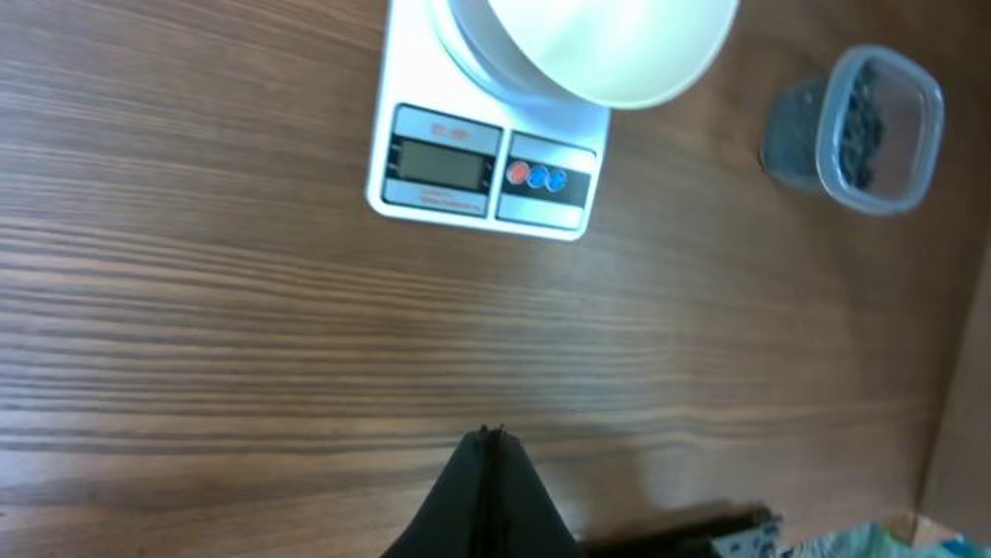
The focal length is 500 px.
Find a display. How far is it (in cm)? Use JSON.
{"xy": [435, 165], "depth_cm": 28.8}
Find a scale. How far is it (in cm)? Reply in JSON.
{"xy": [486, 148], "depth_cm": 29.8}
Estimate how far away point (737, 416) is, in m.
0.49
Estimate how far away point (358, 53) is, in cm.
27.6
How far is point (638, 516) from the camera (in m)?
0.45
